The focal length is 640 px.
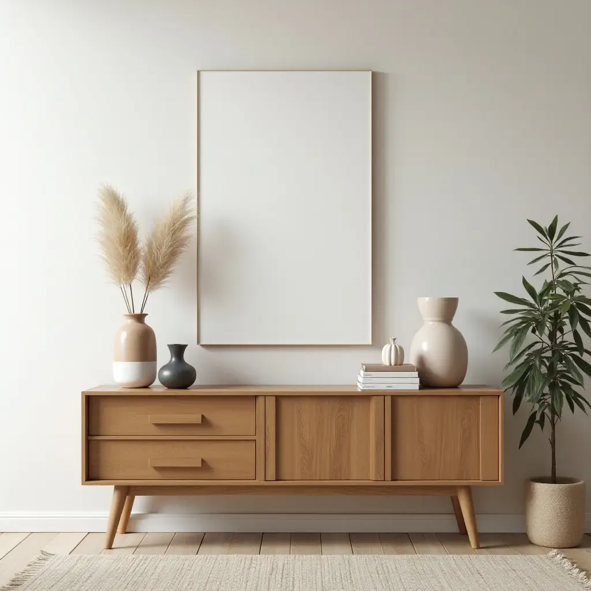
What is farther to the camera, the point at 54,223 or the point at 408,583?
the point at 54,223

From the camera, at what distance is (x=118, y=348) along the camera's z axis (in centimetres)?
267

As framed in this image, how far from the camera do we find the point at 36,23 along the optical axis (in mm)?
2936

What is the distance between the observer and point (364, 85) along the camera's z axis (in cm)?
291

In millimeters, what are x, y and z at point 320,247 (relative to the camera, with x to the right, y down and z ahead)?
(113, -219, 2916)

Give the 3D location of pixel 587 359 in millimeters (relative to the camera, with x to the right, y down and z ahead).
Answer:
(1352, 295, 2939)

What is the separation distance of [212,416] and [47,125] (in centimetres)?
155

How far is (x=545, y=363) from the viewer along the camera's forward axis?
2.68 m

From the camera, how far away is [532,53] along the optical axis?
2936 mm

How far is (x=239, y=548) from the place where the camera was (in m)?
2.69

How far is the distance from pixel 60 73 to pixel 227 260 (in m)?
1.16

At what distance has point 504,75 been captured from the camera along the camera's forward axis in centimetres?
294

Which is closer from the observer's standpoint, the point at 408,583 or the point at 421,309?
the point at 408,583

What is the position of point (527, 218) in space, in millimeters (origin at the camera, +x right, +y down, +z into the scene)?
(1068, -355, 2930)

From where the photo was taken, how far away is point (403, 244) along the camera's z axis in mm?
2932

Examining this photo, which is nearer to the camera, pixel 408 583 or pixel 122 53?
pixel 408 583

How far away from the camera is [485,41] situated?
294 centimetres

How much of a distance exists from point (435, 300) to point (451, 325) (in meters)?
0.13

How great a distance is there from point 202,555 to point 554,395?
62.6 inches

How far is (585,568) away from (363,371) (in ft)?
3.74

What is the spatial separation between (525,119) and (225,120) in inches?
54.4
